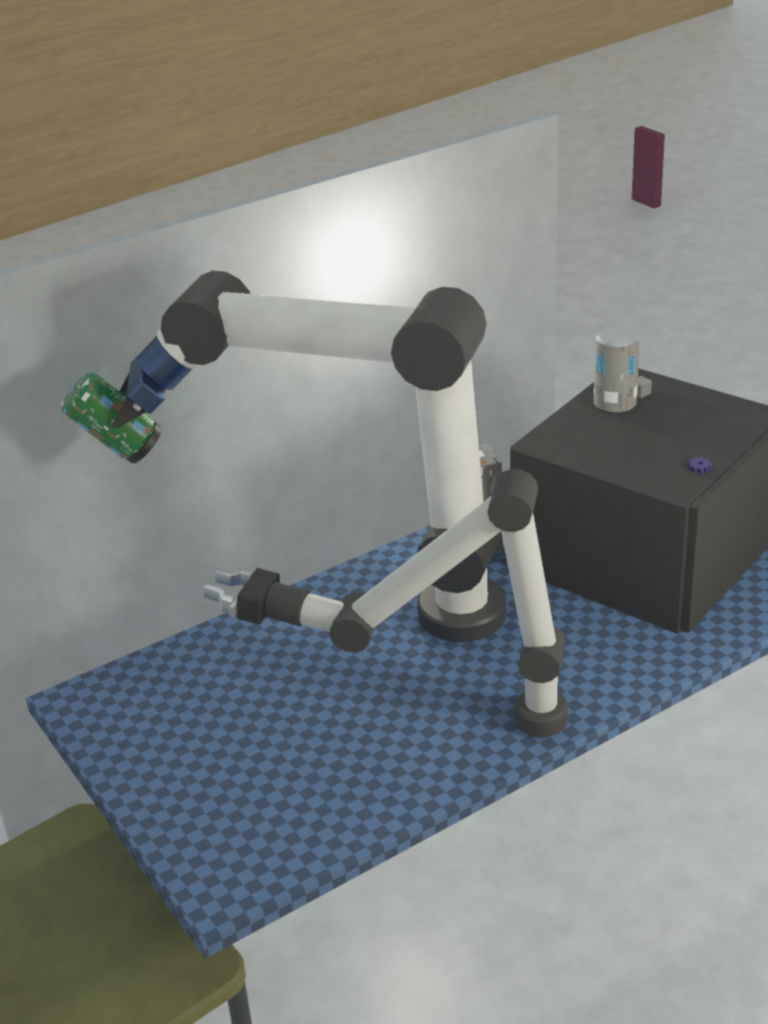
In three-dimensional space, how far apart are the jar at <100, 414> and the cube at <643, 387> (m)? Round it. Answer in a sentence.
The straight-line distance between the jar at <100, 414> and the cube at <643, 387> is 0.8 m.
Which object, the can at <616, 369> or the spot at <403, 567>, has more distance to the camera? Answer in a sentence.
Comparing the spot at <403, 567> and the can at <616, 369>, the more distant object is the can at <616, 369>.
Camera distance of the jar at <100, 414> (m)? Round it. Use a full sentence.
The camera's distance to the jar at <100, 414> comes out to 2.2 m.
The cube at <643, 387> or the spot at <535, 143>, farther from camera? Answer in a sentence.
As for the cube at <643, 387> and the spot at <535, 143>, the farther away is the spot at <535, 143>.
Between the can at <616, 369> and the spot at <40, 553>, what's the distance (m)? Round it. Answer in a sentence.
The distance of the can at <616, 369> from the spot at <40, 553> is about 1.0 m.
